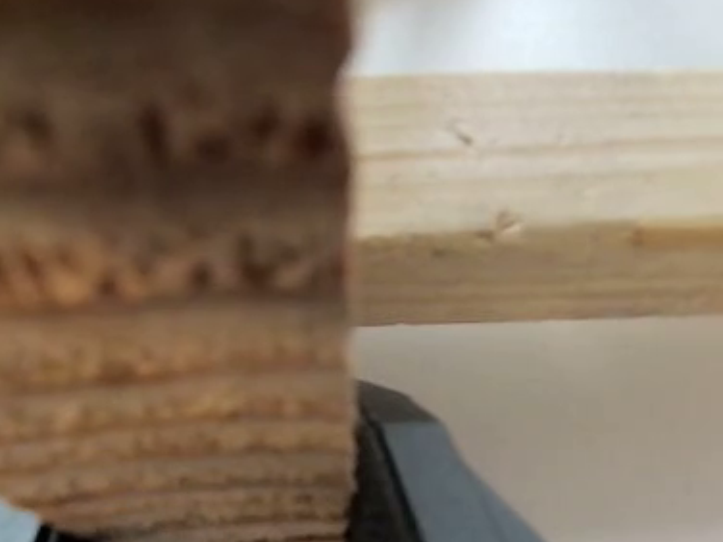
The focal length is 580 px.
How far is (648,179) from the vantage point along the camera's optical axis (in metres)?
0.092

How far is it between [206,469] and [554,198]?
5.9 cm

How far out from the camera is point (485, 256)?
8.3 centimetres

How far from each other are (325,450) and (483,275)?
0.039 metres

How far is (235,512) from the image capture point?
64mm

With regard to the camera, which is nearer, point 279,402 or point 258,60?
point 258,60

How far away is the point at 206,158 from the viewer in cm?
3.5

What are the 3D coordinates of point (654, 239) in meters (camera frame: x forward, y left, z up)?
(0.088, -0.038, 0.003)

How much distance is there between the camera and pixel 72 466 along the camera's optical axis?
0.173 ft

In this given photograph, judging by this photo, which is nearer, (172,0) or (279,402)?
(172,0)

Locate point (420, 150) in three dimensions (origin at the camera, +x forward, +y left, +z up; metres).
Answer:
(0.089, -0.008, 0.017)

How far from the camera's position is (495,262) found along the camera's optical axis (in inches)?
3.34

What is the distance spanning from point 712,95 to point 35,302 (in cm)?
10.0

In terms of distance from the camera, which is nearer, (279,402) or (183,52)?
(183,52)

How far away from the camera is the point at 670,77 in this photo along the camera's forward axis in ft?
0.332

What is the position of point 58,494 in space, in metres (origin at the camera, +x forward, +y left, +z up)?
(0.054, 0.031, -0.023)

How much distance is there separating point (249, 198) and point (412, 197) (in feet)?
0.158

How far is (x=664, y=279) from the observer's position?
94mm

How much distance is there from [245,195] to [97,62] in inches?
0.44

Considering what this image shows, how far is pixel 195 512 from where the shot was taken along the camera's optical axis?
0.062m
